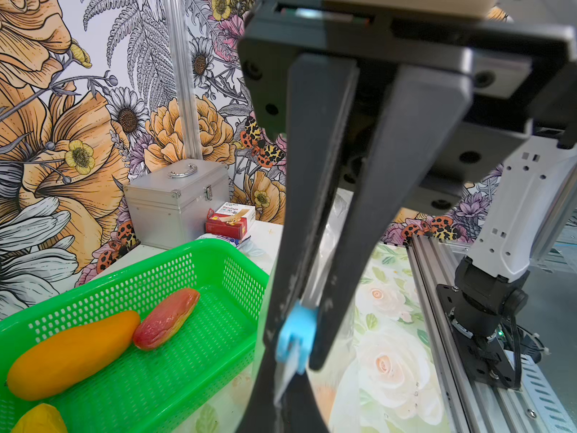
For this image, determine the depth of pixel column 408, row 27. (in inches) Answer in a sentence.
The camera sees pixel column 408, row 27 at a depth of 3.0 inches.

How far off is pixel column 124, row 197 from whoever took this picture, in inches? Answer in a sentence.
Looking through the camera, pixel column 124, row 197 is about 23.8 inches away.

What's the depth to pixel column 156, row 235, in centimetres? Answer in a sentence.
Along the camera's viewing axis, pixel column 156, row 235 is 63.3 centimetres out.

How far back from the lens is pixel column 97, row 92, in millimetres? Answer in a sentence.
The camera is separated from pixel column 97, row 92 by 506 millimetres.

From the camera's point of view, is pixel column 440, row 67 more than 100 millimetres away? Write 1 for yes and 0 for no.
0

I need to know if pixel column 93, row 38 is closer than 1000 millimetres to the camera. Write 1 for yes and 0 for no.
1

